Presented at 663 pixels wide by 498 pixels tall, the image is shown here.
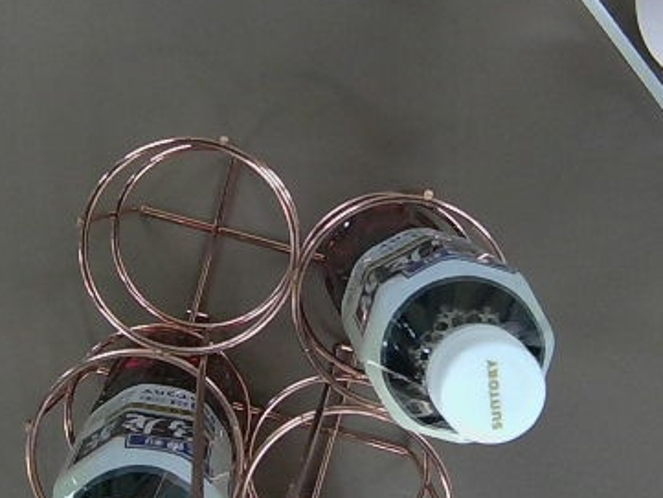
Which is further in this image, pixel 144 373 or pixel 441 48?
pixel 441 48

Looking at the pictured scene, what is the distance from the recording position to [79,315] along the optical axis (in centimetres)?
45.5

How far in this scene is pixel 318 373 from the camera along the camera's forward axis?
0.460m

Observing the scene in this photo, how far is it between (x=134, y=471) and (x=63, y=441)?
16.8 cm

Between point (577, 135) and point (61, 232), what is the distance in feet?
0.918

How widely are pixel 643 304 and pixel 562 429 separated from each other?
0.262ft

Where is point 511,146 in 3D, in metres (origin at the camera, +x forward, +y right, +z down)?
(0.458, 0.095, -0.055)

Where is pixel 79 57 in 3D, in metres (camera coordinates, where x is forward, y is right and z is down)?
(0.445, -0.133, -0.101)

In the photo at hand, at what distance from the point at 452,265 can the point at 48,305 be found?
0.240 metres

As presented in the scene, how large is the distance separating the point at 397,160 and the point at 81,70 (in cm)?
17.5

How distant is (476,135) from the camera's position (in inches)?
17.99

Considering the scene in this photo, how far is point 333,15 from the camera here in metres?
0.449

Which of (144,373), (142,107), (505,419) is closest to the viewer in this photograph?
(505,419)

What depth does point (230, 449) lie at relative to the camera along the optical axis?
1.316 ft

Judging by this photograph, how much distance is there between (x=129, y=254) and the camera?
455mm

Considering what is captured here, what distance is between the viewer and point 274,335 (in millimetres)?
460

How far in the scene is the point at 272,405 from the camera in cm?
45.5

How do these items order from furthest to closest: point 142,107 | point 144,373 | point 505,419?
point 142,107
point 144,373
point 505,419

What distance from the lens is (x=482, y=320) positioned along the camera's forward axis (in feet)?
0.996

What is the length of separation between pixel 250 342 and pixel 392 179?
0.380ft

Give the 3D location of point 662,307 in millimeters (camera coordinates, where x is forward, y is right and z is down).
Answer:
(468, 176, 31)
